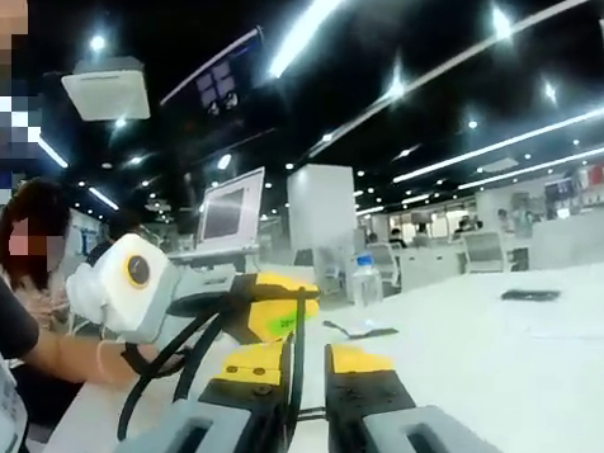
- What distance is there between the surface at (330, 218) and the surface at (349, 6)?
(A) 373 cm (B) 673 cm
- A
- Determine the distance from the surface at (207, 114) to the surface at (320, 413).
(A) 96 cm (B) 64 cm
- A
- which of the surface at (338, 374) and the surface at (396, 79) does the camera see from farther away
(A) the surface at (338, 374) (B) the surface at (396, 79)
- B
- Estimate the distance between the camera and the surface at (207, 114).
(A) 167 cm (B) 46 cm (C) 318 cm (D) 88 cm
- D
